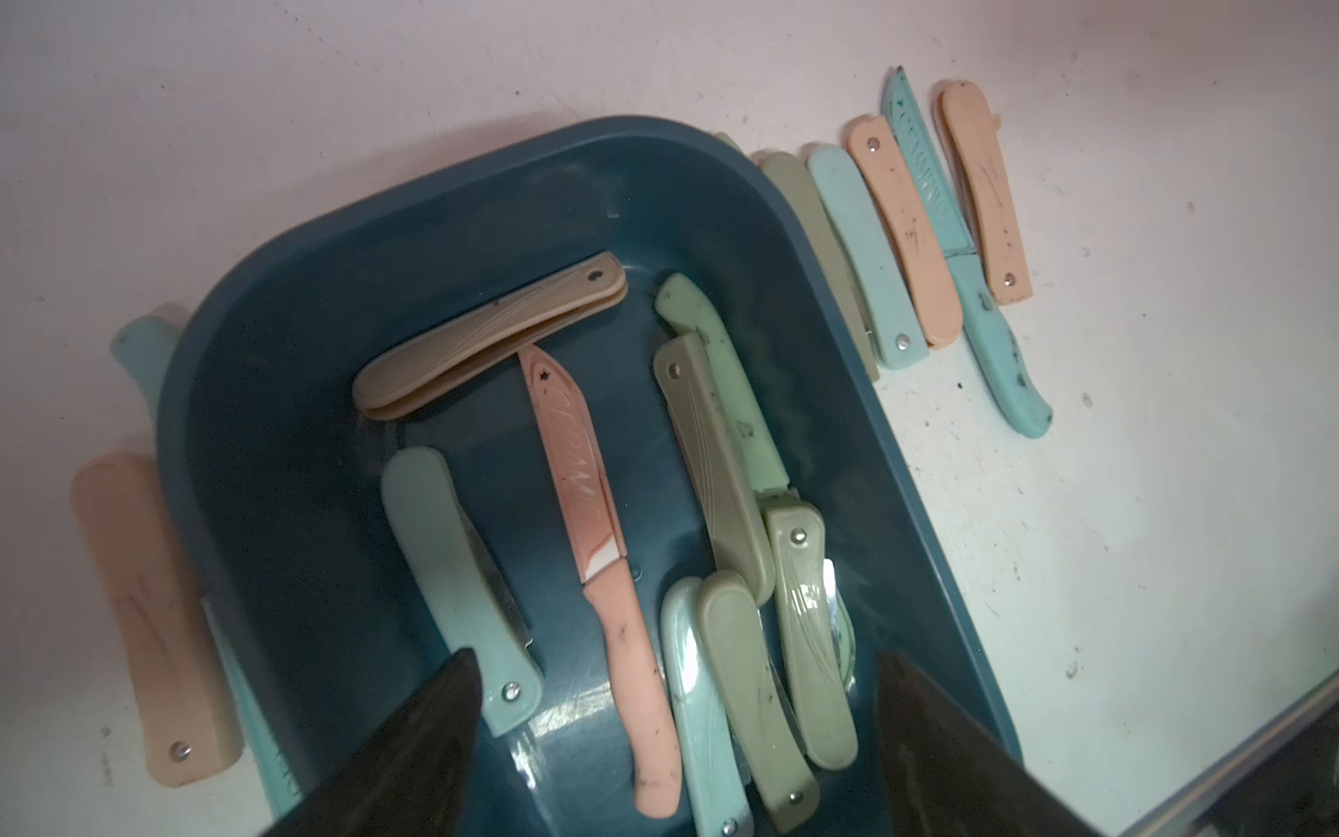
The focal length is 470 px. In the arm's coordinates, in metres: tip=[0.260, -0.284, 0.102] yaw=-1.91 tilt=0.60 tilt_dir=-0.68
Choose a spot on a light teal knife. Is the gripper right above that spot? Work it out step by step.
Light teal knife: pixel (1025, 408)
Where the gripper would land: (623, 582)
Offset right in the picture: about 0.179 m
Offset up in the picture: about 0.062 m
Picture right, in the arm's axes = (cos(yaw), sin(yaw)) = (cos(-1.91), sin(-1.91)) = (-0.333, -0.943)
Picture up, in the arm's axes = (-sin(yaw), cos(yaw)) = (0.943, -0.333)
Move = offset right * picture right + offset up * picture up = 0.179 * (-0.333, -0.943) + 0.062 * (0.943, -0.333) = (-0.001, -0.189) m
Goal = tip + move = (0.260, -0.284) + (-0.001, -0.189) = (0.259, -0.473) m
Distance to move = sqrt((-0.001)^2 + (-0.189)^2) = 0.189 m
Lined up (within 0.02 m)? 0.189 >= 0.02, so no
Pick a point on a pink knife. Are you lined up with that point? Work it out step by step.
Pink knife: pixel (555, 396)
Where the gripper would land: (623, 582)
Offset right in the picture: about -0.025 m
Offset up in the picture: about 0.062 m
Picture right, in the arm's axes = (cos(yaw), sin(yaw)) = (cos(-1.91), sin(-1.91)) = (-0.333, -0.943)
Picture up, in the arm's axes = (-sin(yaw), cos(yaw)) = (0.943, -0.333)
Move = offset right * picture right + offset up * picture up = -0.025 * (-0.333, -0.943) + 0.062 * (0.943, -0.333) = (0.067, 0.003) m
Goal = tip + move = (0.260, -0.284) + (0.067, 0.003) = (0.327, -0.281) m
Distance to move = sqrt(0.067^2 + 0.003^2) = 0.067 m
Lined up (within 0.02 m)? 0.067 >= 0.02, so no
